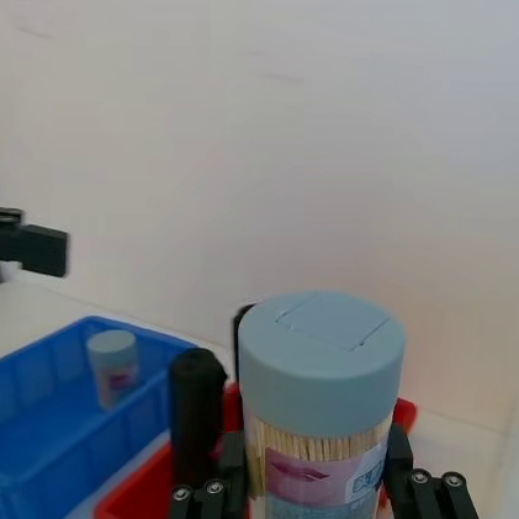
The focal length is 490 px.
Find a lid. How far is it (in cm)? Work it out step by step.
Location: (319, 350)
Edges: (239, 363), (401, 363)
Size in pixels = 401 − 239 = 162 px
Physical size ≈ 4.2 cm
Depth = focal length × physical size / size in pixels = 490 × 4.2 / 162 = 12.7 cm
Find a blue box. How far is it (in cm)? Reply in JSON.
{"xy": [15, 439], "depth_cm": 49.9}
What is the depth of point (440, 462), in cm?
48.8
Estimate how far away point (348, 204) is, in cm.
52.2
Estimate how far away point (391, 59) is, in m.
0.451
